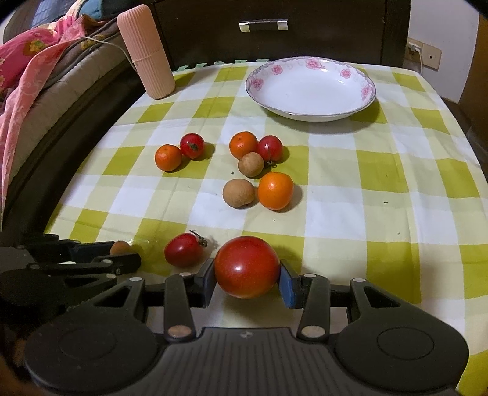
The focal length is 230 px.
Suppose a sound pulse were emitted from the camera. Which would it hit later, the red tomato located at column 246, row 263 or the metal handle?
the metal handle
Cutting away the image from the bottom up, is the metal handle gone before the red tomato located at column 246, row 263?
no
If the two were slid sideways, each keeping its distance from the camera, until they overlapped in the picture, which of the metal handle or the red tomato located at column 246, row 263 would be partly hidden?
the metal handle
